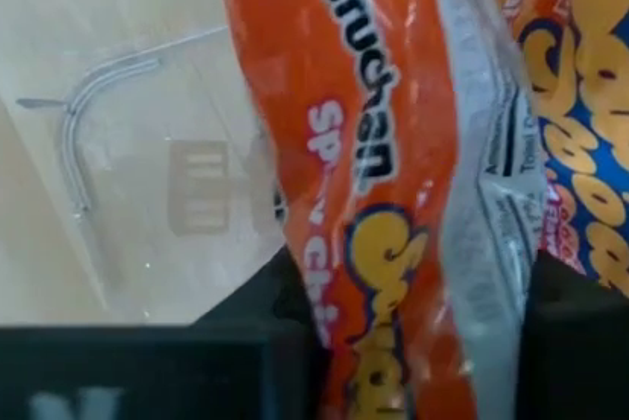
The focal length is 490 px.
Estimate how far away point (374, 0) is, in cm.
6.0
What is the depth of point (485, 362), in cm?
5.6
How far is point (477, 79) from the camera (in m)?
0.061
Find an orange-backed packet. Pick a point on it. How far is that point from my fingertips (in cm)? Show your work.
Where the fingertips would meet: at (376, 229), depth ≈ 10.9 cm
Orange-backed packet: at (380, 55), depth ≈ 6.0 cm
Forward = object depth - fingertip depth = 6.0 - 10.9 = -4.9 cm
Right of the fingertips ≈ -0.4 cm
Down from the fingertips ≈ -2.9 cm
Total distance = √(forward² + right² + down²) = √((-4.9)² + (-0.4)² + (-2.9)²) = 5.7 cm
